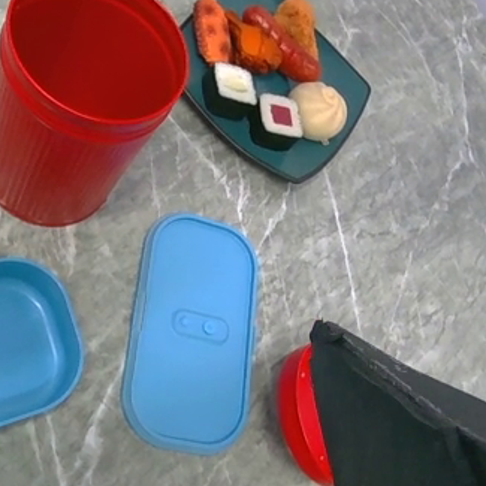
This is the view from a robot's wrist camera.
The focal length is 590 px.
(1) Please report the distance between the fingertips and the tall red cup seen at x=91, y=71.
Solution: 29.4 centimetres
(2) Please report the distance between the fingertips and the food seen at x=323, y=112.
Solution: 44.0 centimetres
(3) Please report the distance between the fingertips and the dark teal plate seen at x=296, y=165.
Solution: 41.6 centimetres
